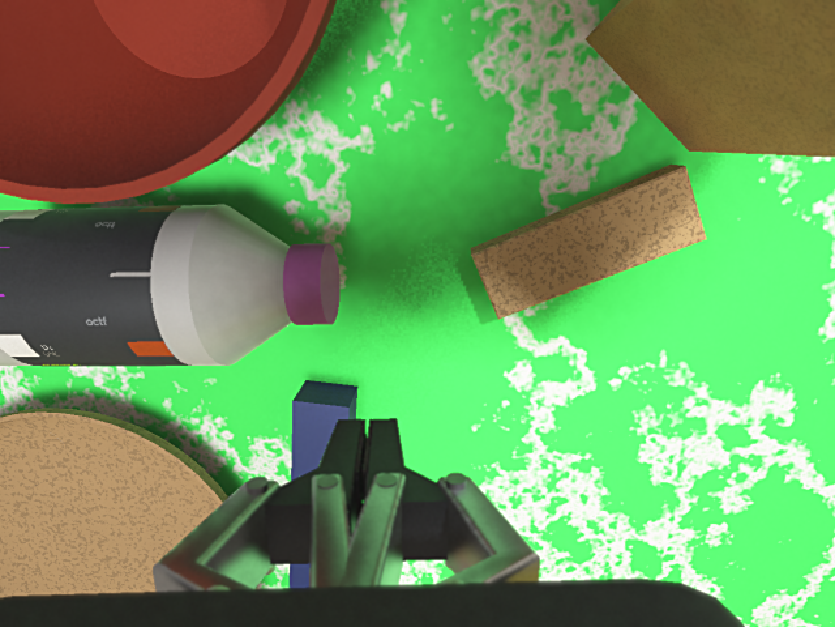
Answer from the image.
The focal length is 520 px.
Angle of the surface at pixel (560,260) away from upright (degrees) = 90
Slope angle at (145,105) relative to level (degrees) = 60
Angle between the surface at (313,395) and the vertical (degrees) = 0
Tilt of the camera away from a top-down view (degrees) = 19
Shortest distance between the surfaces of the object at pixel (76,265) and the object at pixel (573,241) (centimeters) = 5
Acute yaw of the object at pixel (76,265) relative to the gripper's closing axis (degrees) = 2
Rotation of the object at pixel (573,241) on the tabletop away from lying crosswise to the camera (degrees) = 24
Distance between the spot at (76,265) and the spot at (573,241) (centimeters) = 17
